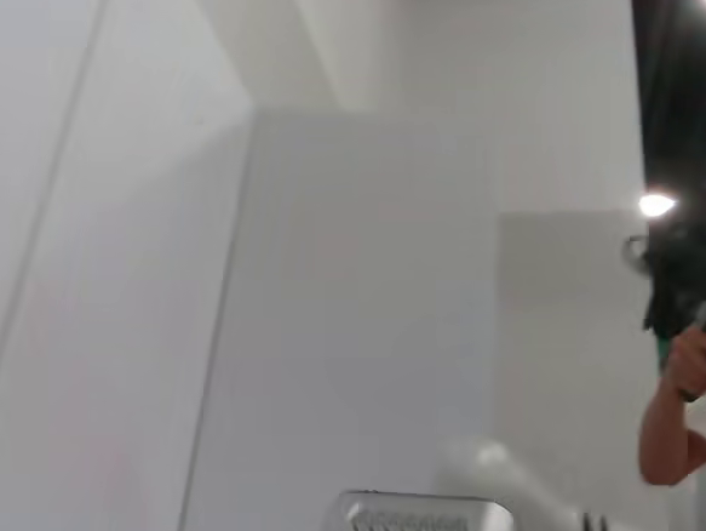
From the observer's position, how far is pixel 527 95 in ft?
7.524

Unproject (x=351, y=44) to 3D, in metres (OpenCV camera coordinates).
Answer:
(-0.003, -0.573, 1.916)

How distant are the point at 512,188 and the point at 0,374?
1.732 meters

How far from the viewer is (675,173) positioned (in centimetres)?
481.4

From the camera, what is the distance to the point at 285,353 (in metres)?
1.022

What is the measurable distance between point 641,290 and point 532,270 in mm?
283

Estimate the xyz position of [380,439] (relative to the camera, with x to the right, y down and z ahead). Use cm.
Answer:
(3.6, 22.8, 96.7)

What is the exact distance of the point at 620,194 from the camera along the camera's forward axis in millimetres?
2115

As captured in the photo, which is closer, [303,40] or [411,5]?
[303,40]

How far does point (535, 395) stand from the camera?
1.886 m

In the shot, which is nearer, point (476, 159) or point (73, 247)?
point (73, 247)

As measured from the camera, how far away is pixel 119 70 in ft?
2.719

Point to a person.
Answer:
(686, 394)

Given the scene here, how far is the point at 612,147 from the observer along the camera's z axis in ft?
7.175

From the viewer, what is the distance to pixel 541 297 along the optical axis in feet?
6.572

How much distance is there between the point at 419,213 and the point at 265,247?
0.234 meters

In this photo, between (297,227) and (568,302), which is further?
(568,302)

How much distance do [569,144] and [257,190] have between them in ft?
4.443
